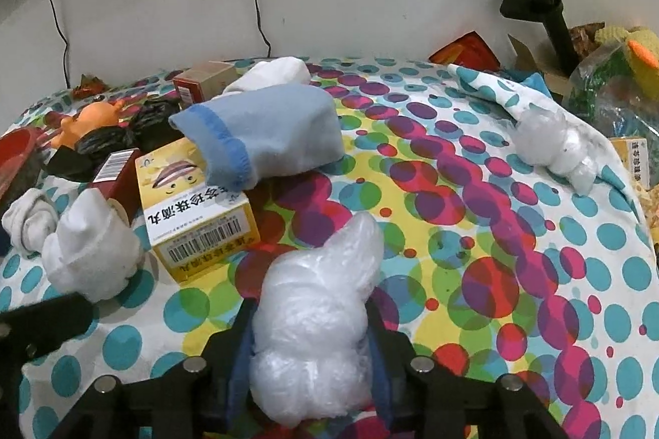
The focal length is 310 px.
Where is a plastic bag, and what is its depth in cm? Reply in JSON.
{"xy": [311, 362], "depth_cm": 8.7}
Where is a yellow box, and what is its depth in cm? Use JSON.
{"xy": [197, 222], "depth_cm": 13.2}
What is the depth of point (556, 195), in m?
0.165
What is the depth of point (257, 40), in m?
0.339
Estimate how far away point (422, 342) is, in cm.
11.6
